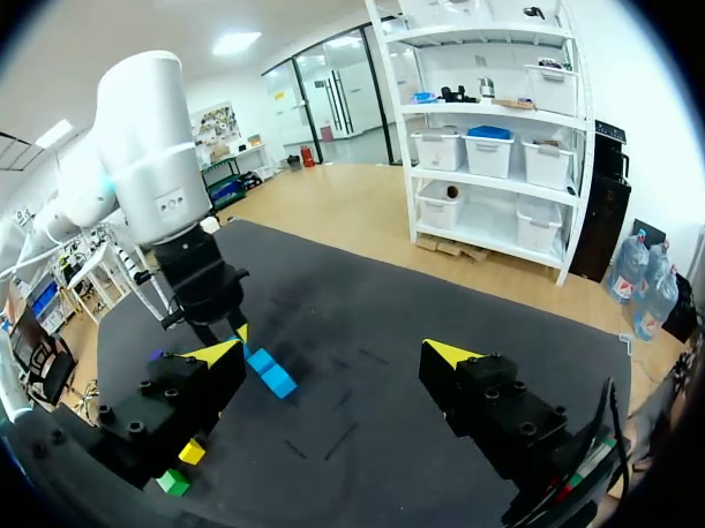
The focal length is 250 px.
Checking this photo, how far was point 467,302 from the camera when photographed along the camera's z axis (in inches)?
13.74

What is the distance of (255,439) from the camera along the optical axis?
232 millimetres

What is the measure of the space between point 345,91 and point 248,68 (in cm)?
209.2

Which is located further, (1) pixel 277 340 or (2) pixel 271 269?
(2) pixel 271 269

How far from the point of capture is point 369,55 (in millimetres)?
2336

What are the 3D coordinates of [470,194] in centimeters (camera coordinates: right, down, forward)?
(87.8, -51.1, 161.3)

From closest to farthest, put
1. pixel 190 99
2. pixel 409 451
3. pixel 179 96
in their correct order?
1. pixel 179 96
2. pixel 409 451
3. pixel 190 99

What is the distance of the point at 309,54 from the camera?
8.996ft

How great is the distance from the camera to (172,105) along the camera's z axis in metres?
0.14

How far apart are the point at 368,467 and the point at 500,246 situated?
1.40 meters

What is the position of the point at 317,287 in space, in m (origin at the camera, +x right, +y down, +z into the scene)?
(-0.064, 0.044, 0.452)

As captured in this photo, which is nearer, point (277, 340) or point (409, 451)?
point (409, 451)

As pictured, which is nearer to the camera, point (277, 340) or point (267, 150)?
point (277, 340)

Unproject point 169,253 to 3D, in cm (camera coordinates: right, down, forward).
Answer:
(-18.3, -1.0, 19.4)

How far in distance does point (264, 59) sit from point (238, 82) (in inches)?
26.94

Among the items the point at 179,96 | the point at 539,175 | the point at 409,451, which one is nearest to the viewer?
the point at 179,96

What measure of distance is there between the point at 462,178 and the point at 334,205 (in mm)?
1528

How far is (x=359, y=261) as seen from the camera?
19.27 inches

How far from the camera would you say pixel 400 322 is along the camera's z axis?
1.153 feet

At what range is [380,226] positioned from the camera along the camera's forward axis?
2.00 meters

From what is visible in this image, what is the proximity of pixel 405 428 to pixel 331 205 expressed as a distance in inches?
96.07

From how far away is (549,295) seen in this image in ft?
3.36

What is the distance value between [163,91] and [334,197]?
260.3 centimetres
